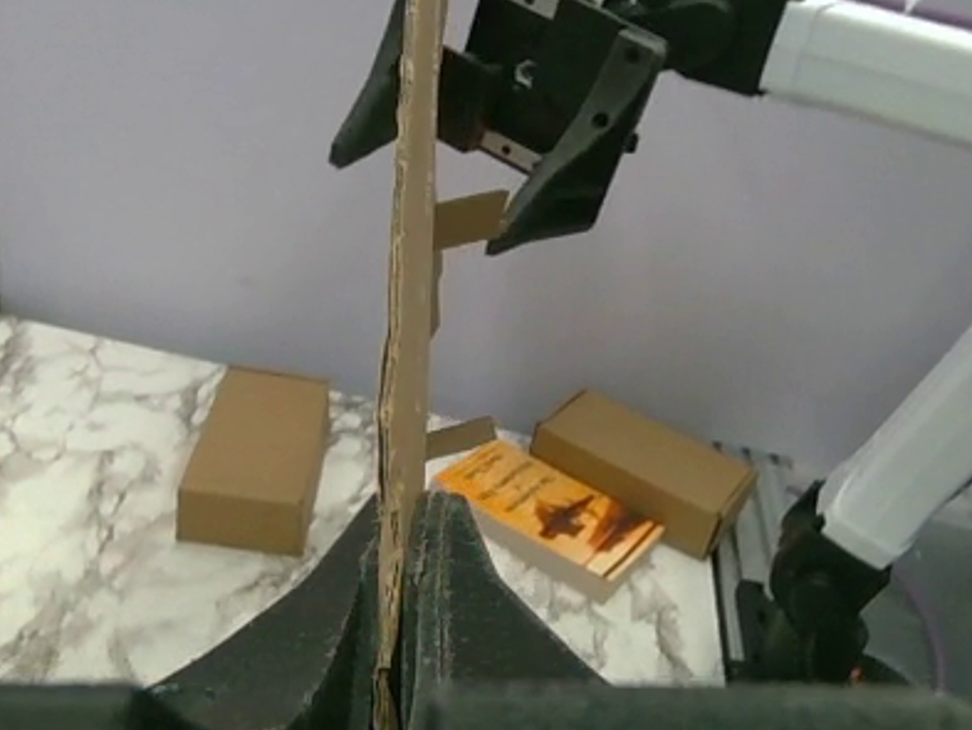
From the camera's view, to reach the book, which way must the box @ (248, 481) travel horizontally?
right

Suppose the fingers open to 19 cm. Is the box @ (248, 481) narrow enough to slip between them? True or false?
true

